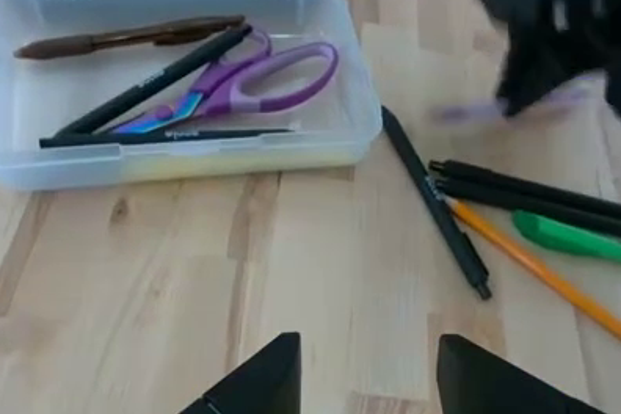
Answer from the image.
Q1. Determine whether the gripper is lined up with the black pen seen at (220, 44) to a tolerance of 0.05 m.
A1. nope

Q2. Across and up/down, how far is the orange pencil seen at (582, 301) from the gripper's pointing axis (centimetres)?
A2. 13.3 right, 5.8 down

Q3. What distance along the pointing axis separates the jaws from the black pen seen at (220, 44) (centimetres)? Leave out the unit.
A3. 24.7

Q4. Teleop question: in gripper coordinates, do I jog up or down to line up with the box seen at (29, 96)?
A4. up

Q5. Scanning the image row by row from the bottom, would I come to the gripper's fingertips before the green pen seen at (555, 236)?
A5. yep

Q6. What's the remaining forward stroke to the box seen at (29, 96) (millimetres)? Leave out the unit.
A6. 213

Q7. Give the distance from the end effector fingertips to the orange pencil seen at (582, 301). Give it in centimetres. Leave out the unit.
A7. 21.8

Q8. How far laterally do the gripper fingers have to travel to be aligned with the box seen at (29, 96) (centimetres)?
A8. 18.3 left

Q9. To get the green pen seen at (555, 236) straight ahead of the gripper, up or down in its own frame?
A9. down

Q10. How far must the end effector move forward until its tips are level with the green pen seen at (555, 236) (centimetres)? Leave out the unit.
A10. 18.8

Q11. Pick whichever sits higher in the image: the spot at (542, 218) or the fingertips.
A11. the spot at (542, 218)

